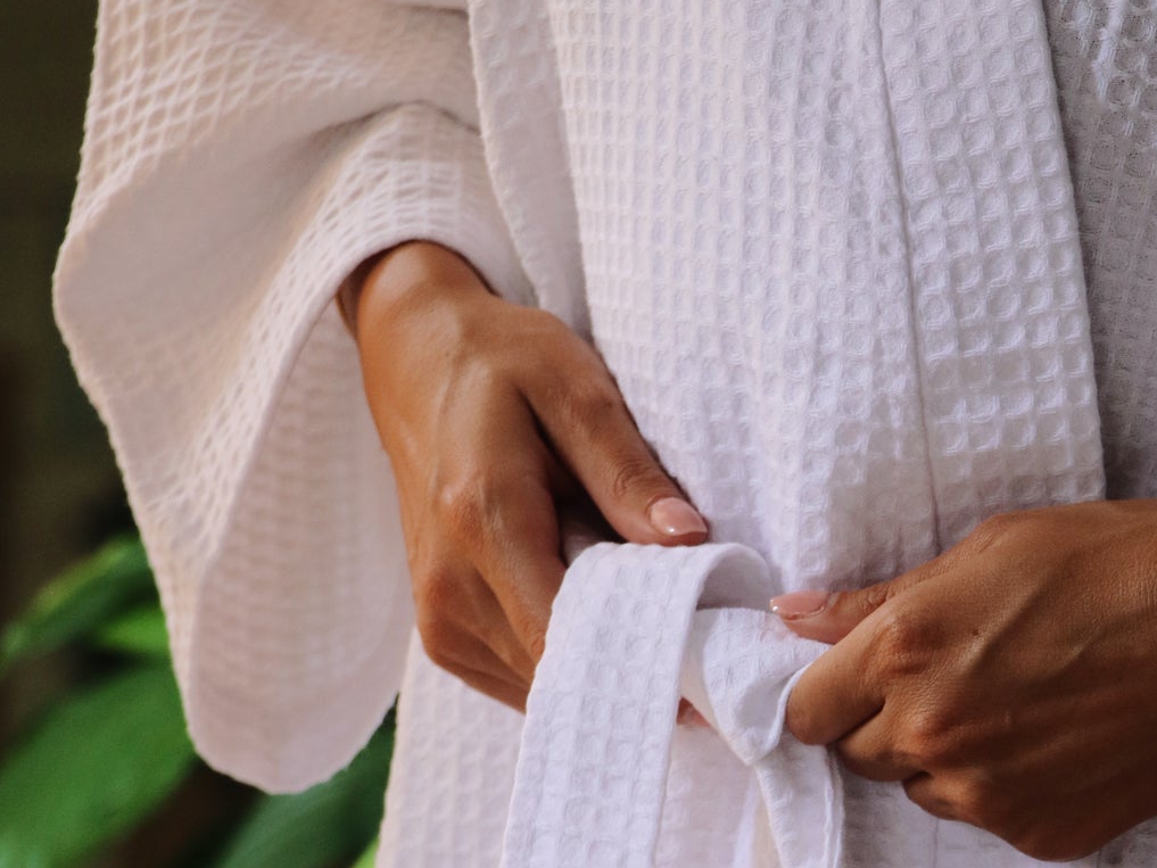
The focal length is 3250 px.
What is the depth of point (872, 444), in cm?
57.1
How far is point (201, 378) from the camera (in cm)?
71.8
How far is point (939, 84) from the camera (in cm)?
56.5
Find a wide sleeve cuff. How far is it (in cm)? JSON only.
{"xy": [291, 460], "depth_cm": 70.4}
